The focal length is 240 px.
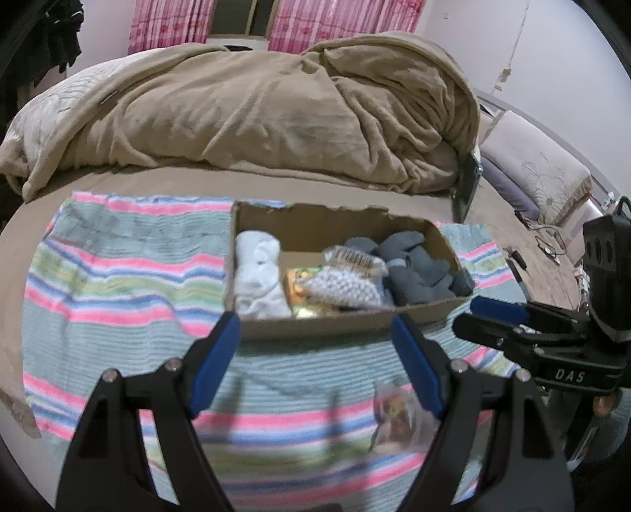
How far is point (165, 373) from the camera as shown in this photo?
0.214 ft

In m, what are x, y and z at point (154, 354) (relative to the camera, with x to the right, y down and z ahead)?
(-0.135, 0.085, 0.161)

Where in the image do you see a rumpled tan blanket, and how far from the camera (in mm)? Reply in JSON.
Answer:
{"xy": [252, 110], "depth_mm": 373}

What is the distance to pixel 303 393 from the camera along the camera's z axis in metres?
0.186

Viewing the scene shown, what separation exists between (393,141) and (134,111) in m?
0.542

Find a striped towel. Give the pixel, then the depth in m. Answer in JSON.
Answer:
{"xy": [118, 284], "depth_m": 0.204}

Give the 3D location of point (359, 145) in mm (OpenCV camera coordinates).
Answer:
(94, -224, 454)

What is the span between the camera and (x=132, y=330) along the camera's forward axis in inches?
7.08

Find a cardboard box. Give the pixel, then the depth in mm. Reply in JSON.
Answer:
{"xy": [316, 327], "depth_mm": 193}

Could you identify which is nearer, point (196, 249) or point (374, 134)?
point (196, 249)

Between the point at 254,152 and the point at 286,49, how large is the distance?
6.995 ft

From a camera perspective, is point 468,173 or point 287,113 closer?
point 287,113

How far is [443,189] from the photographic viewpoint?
2.244ft

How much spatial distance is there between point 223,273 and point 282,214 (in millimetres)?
90

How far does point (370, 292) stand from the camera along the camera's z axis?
0.656 feet

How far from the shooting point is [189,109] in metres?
0.335

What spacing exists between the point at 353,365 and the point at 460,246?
359 mm

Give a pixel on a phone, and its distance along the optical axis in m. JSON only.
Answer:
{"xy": [467, 189], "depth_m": 0.520}

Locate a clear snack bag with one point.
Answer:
[398, 418]

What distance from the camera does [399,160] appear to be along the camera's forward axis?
501 mm

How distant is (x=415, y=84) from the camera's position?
0.399m

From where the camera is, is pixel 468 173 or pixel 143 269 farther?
pixel 468 173
